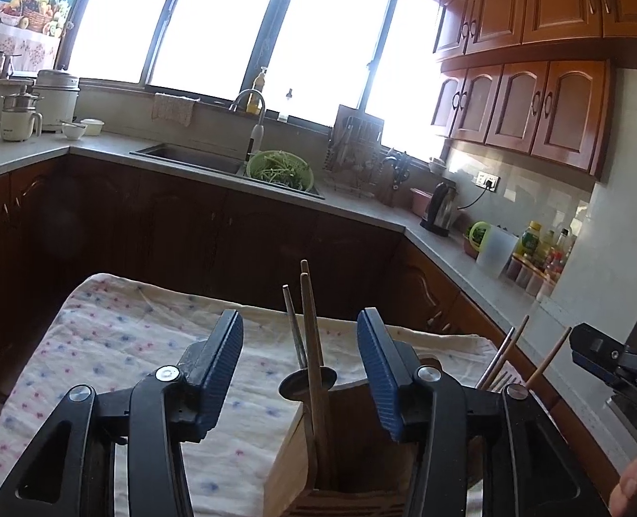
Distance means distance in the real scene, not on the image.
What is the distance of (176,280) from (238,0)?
5.297 ft

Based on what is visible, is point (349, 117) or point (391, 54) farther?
point (391, 54)

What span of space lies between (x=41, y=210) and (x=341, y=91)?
1.654 m

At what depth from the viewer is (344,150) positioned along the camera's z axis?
1.430m

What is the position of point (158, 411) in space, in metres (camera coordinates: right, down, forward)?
(-0.038, 0.038, 0.062)

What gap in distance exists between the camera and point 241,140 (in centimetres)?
147.0

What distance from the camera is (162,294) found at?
41.3 cm

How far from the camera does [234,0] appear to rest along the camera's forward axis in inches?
51.28

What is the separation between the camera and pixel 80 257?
3.463 ft

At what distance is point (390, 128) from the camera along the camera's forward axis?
1.766m

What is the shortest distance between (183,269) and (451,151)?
5.796ft

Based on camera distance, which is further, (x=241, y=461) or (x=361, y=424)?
(x=241, y=461)

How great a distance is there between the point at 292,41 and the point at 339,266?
1307 millimetres

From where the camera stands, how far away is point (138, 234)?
106.7cm

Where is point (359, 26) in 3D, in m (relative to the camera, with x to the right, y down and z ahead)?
(0.277, -1.391, 1.484)

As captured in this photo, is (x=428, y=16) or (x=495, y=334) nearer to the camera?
(x=495, y=334)

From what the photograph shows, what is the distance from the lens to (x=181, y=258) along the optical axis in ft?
3.758

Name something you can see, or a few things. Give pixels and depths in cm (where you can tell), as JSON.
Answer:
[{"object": "dotted white cloth", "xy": [131, 349], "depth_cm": 31.7}, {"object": "grey counter", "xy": [363, 208], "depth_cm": 128.7}, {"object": "green colander", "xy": [280, 168], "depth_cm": 132.8}, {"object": "metal spoon", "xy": [302, 384], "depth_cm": 16.1}, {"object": "wooden utensil holder", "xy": [337, 480]}, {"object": "wooden-handled utensil", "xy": [312, 349], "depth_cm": 15.9}]
